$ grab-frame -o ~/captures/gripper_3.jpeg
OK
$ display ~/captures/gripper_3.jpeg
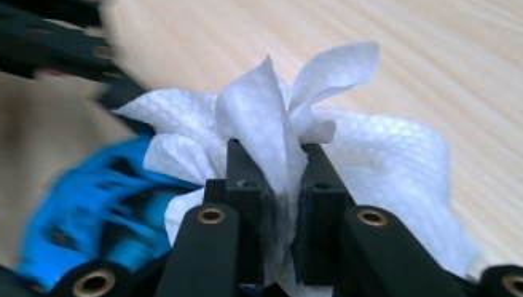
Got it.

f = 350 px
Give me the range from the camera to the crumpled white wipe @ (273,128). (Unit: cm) 8.5
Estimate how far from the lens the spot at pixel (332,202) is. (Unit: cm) 7.1
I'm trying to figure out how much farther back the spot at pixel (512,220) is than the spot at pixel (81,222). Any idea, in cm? 2.7
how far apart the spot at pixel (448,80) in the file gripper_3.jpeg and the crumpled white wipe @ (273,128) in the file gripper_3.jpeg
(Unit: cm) 13.6
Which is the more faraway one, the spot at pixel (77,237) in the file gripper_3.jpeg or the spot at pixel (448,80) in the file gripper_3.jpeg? spot at pixel (448,80) in the file gripper_3.jpeg
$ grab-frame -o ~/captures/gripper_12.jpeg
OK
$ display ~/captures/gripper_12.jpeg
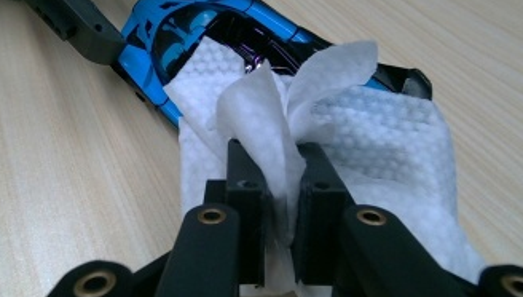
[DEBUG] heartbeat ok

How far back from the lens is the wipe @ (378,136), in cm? 10.5
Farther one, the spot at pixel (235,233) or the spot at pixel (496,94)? spot at pixel (496,94)
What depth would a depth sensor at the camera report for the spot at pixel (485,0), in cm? 26.2
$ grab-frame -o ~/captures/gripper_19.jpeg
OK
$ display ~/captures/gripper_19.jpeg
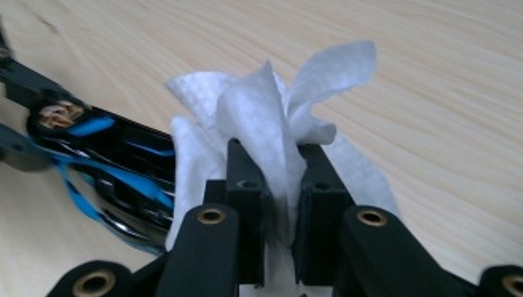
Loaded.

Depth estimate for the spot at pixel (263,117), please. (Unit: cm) 8.9
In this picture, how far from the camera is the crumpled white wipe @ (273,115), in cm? 8.9
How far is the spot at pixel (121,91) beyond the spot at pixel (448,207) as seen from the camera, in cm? 6.2
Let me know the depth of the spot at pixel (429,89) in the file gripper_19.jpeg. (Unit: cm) 24.4
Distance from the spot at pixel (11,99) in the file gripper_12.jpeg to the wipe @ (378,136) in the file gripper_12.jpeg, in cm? 17.0
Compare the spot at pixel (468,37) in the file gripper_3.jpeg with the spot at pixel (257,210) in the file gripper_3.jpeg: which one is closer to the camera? spot at pixel (257,210) in the file gripper_3.jpeg
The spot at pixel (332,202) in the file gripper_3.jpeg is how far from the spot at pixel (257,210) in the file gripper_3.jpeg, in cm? 1.5
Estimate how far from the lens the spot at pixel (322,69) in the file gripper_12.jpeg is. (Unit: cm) 9.9
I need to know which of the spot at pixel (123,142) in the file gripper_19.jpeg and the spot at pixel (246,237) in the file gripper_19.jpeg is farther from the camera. spot at pixel (123,142) in the file gripper_19.jpeg
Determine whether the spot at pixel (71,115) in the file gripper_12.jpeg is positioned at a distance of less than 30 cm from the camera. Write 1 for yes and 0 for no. 1
